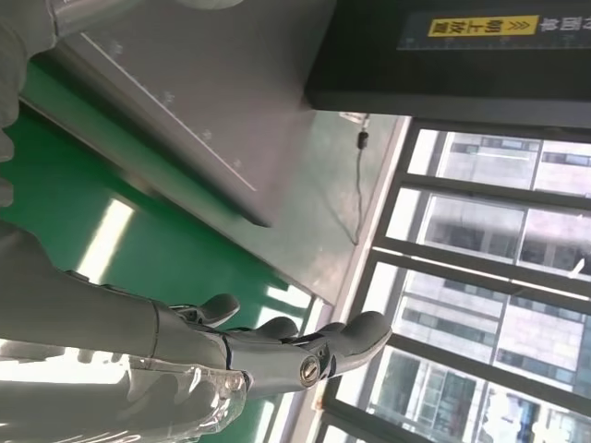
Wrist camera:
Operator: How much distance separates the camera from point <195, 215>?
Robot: about 364 mm
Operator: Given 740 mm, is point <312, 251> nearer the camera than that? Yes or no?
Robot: yes
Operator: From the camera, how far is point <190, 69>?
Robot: about 278 mm
